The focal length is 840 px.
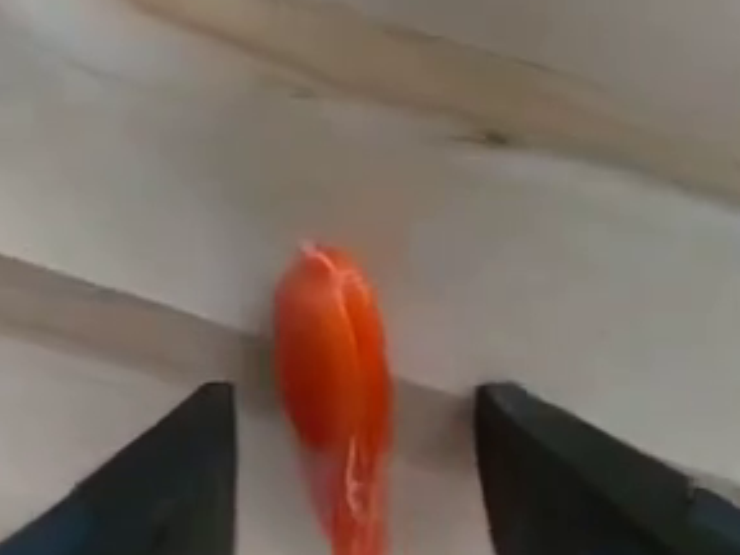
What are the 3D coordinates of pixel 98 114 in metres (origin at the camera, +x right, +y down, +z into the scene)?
(-0.030, -0.018, 0.090)

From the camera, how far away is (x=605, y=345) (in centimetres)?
10.4

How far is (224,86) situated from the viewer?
3.48 inches

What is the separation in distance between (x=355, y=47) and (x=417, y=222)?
22 mm

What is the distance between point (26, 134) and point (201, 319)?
0.100ft

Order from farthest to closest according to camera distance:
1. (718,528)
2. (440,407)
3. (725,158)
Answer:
1. (440,407)
2. (725,158)
3. (718,528)

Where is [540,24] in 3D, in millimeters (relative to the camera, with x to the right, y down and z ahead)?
(17, -25, 84)

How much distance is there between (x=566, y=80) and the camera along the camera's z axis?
87mm

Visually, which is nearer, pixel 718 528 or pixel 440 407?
pixel 718 528

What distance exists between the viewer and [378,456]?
113mm

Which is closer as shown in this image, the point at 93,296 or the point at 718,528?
the point at 718,528

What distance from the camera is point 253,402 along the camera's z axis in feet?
0.37

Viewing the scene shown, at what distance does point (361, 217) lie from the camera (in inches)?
3.80

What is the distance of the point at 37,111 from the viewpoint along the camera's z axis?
91 mm

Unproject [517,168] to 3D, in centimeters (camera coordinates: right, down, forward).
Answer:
(1.6, -1.2, 9.2)

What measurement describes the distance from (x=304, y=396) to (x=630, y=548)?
0.158 feet

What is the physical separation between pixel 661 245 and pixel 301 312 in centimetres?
4.2

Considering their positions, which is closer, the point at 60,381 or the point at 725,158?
the point at 725,158

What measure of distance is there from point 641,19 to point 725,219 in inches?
0.99

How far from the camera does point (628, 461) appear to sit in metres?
0.08

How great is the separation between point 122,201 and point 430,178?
0.04 metres

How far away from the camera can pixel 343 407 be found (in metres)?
0.11

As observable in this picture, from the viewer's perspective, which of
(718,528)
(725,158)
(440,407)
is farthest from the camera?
(440,407)
